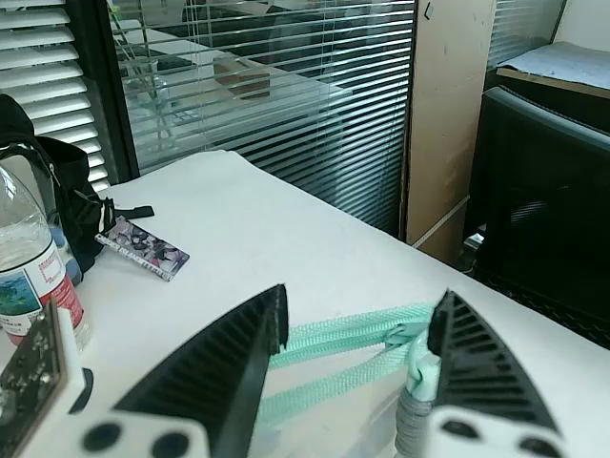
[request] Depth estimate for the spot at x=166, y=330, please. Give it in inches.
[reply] around 18.2 in
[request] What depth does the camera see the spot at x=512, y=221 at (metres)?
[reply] around 0.680 m
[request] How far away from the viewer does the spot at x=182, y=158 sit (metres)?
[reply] around 0.819 m
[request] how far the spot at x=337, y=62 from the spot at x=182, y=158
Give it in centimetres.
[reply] around 46.0 cm
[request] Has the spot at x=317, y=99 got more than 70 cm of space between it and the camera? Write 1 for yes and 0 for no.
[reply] 1
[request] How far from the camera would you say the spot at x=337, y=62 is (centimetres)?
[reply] around 103.4 cm
